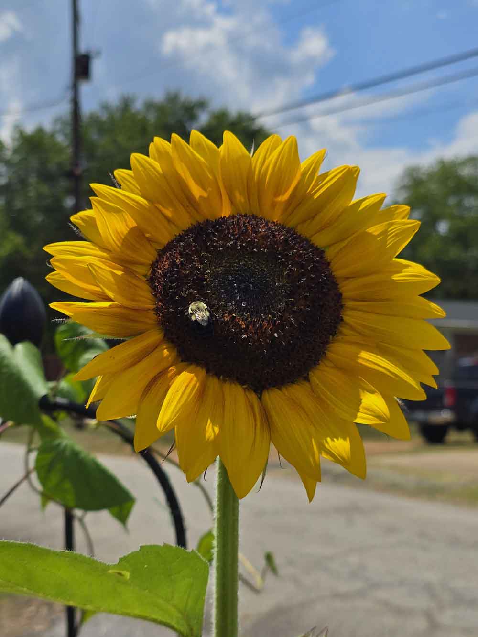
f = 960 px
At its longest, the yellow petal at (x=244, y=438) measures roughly 0.051 m.
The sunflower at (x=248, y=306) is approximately 0.201 m in width.
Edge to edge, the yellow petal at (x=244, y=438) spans 0.023 m.
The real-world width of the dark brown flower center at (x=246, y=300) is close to 0.098 m.
